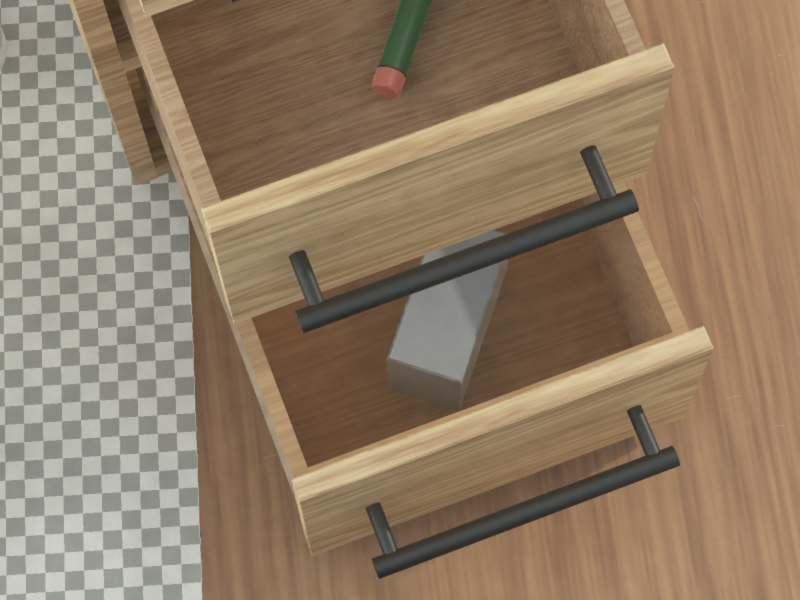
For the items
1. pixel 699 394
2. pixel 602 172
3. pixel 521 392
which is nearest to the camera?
pixel 602 172

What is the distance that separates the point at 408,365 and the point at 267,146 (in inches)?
5.50

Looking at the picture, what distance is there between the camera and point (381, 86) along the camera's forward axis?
3.591 feet

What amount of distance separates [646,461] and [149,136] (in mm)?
338

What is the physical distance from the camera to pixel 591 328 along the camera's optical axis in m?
1.222

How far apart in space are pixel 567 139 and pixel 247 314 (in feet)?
0.576

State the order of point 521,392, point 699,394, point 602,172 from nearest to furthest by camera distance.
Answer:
1. point 602,172
2. point 521,392
3. point 699,394

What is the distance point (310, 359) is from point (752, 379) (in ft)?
0.783

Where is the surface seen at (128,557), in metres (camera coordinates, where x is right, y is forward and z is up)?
(-0.143, 1.203, -0.136)

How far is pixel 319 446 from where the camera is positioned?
1.204 metres

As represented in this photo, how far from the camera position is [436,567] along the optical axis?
3.942 ft

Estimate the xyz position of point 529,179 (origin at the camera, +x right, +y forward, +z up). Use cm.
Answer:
(5.9, 103.8, 5.5)

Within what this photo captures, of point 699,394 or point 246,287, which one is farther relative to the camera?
point 699,394

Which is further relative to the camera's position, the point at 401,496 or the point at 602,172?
the point at 401,496

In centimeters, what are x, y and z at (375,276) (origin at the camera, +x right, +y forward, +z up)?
(-1.3, 123.3, 1.3)

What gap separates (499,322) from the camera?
4.016 feet

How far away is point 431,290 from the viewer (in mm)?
1169

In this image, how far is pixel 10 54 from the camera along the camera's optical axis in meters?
1.292

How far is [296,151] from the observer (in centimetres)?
109.8

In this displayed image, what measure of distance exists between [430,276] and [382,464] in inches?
4.33

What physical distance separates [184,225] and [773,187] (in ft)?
1.072

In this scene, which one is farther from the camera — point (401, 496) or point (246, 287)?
point (401, 496)

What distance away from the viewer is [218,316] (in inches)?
49.01
